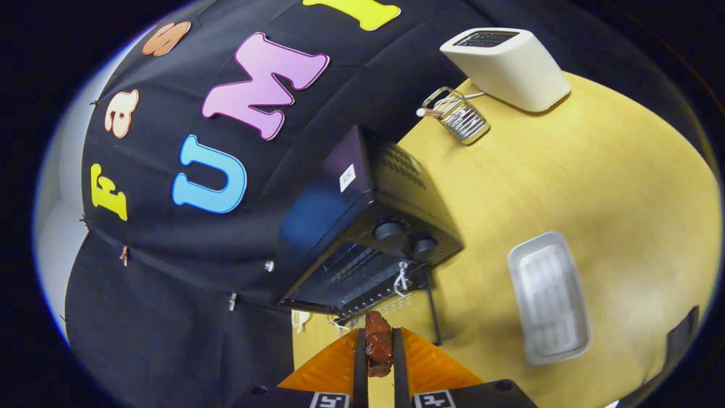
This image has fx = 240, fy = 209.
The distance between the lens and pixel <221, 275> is 0.974 meters.
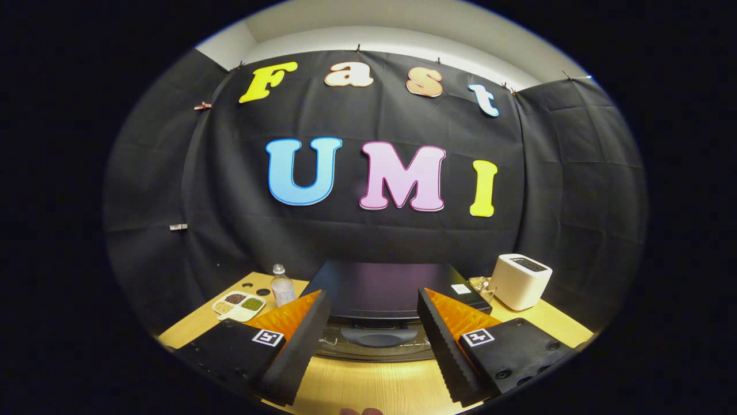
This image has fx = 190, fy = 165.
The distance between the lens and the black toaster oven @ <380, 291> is 0.320 meters.
